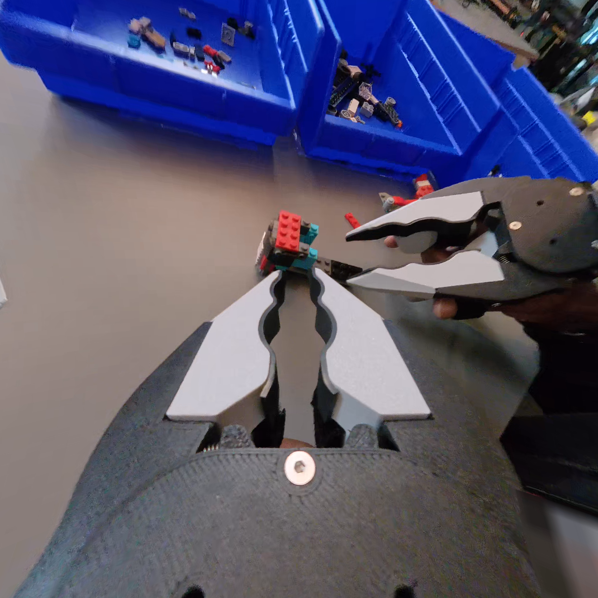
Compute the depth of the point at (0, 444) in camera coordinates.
Somewhere near 11.8 centimetres.
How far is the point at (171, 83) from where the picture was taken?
Roughly 19.2 centimetres.
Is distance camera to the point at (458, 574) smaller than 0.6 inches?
no
